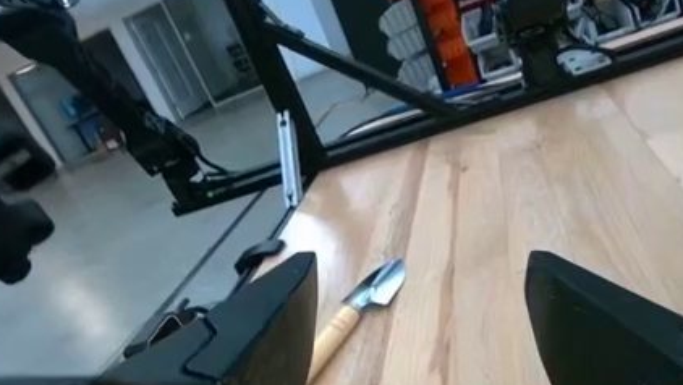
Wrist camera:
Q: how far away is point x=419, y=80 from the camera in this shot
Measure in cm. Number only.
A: 295
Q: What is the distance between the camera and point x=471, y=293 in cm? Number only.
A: 40
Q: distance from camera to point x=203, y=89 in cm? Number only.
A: 506
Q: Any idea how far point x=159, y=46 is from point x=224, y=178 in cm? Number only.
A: 447
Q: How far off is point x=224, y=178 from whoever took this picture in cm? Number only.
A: 91
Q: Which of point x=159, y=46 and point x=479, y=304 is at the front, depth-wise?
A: point x=479, y=304
